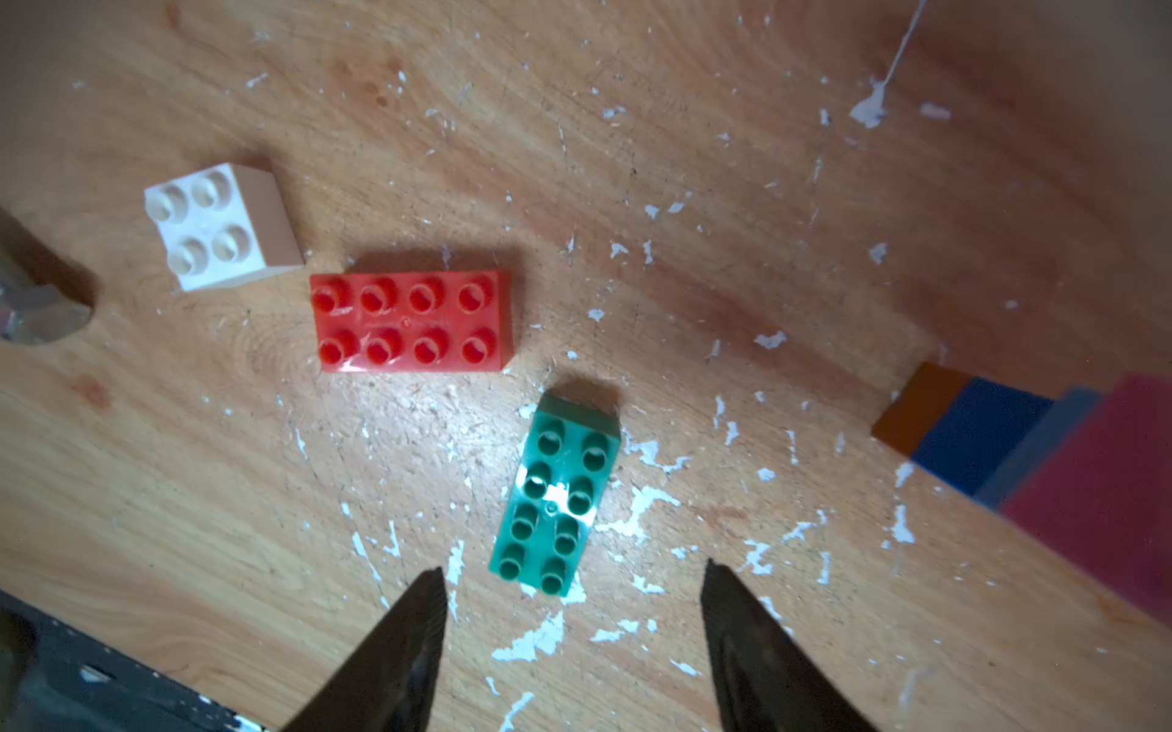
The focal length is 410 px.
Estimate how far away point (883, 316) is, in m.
0.15
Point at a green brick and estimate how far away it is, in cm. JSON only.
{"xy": [558, 501], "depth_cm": 14.6}
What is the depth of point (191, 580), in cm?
18.5
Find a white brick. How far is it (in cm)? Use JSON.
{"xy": [220, 224], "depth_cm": 13.3}
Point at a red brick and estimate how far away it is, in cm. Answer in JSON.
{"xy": [413, 324], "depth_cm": 13.7}
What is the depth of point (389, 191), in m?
0.15
